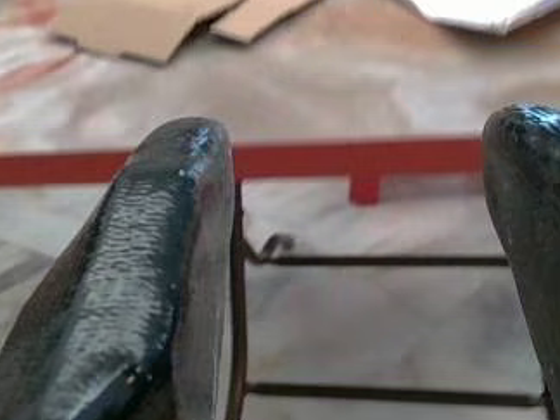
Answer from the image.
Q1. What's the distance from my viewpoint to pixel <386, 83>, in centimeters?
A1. 28.8

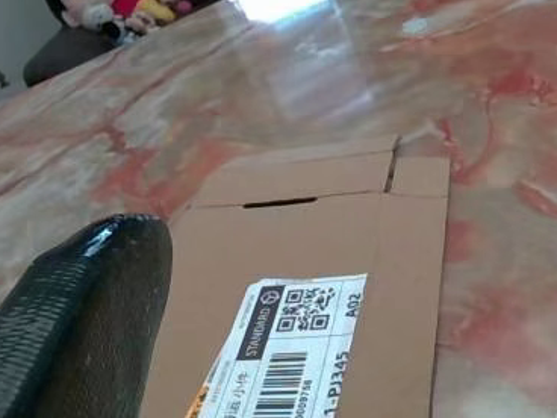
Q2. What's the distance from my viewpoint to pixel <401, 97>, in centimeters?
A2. 37.1

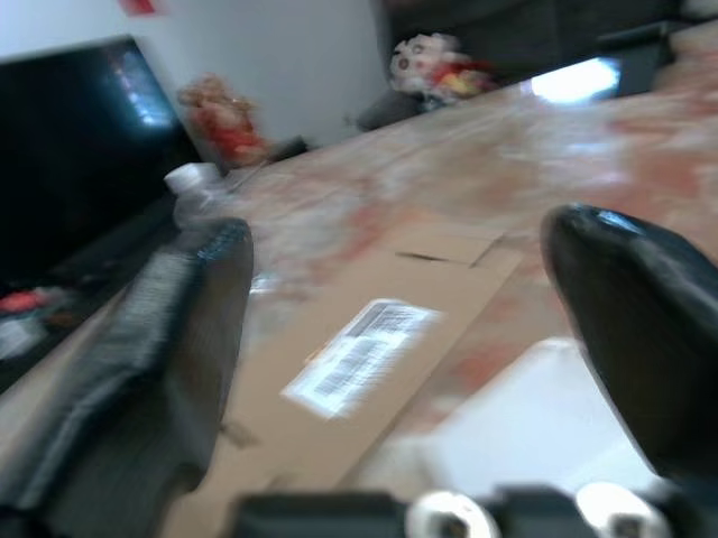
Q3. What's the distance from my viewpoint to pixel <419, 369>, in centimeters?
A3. 26.8

